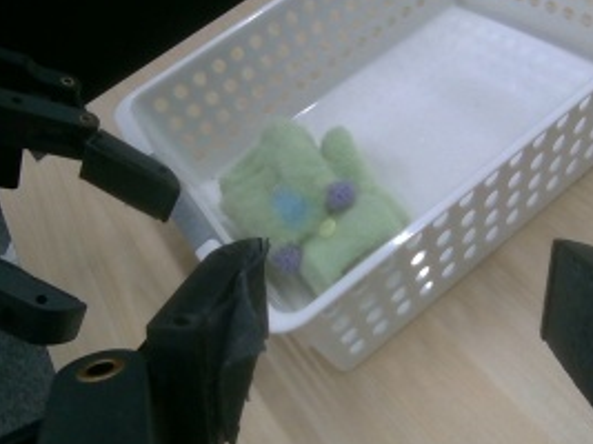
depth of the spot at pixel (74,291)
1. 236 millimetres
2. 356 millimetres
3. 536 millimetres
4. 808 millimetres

2.

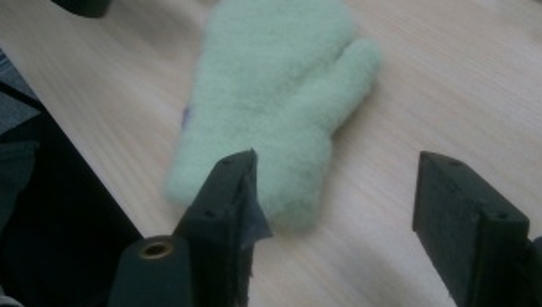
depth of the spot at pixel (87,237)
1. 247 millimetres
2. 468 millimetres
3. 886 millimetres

1.

